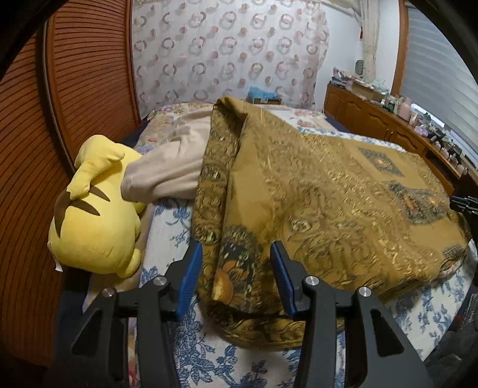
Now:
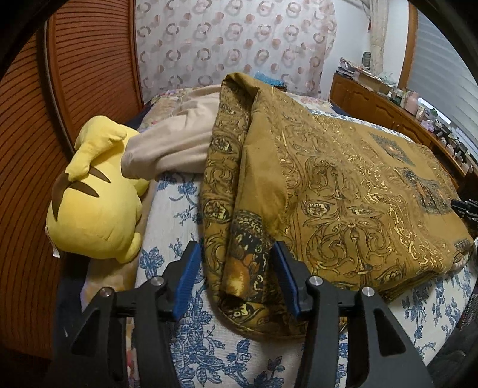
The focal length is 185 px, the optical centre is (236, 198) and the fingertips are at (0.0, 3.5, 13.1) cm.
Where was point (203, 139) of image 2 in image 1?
[195, 167]
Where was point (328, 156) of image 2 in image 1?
[312, 178]
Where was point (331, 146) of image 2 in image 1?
[316, 167]
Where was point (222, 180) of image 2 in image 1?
[211, 206]
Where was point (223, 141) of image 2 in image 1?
[212, 169]
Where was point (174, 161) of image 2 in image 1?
[169, 188]
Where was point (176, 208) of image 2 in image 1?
[171, 232]
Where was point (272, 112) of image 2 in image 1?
[259, 137]
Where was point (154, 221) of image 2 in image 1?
[152, 243]
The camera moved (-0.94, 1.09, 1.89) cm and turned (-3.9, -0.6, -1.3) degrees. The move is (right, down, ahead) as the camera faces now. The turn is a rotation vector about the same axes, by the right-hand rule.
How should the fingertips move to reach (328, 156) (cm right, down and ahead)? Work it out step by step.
Same point in image 1: (312, 178)
Lens distortion: too large to triangulate
Estimated depth ≈ 18.4 cm
Right of the camera ≈ 10.2 cm
Down from the camera ≈ -4.7 cm
From the fingertips = (right, down, depth) − fingertips = (10.2, -4.7, 18.4) − (0.0, 3.5, 13.1) = (10.2, -8.2, 5.3) cm
Between the fingers? no
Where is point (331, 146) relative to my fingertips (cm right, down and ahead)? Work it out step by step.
Same point in image 1: (316, 167)
Lens distortion: too large to triangulate
Estimated depth ≈ 21.0 cm
Right of the camera ≈ 12.3 cm
Down from the camera ≈ -6.8 cm
From the fingertips = (right, down, depth) − fingertips = (12.3, -6.8, 21.0) − (0.0, 3.5, 13.1) = (12.3, -10.3, 7.9) cm
Between the fingers? no
